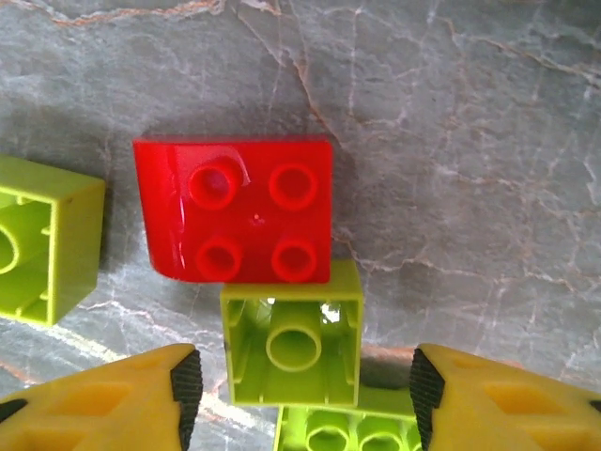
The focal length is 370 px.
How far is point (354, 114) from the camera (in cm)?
9.0
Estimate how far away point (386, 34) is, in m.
0.084
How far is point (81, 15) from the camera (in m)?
0.084
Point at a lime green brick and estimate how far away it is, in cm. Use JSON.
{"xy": [36, 201], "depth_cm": 8.1}
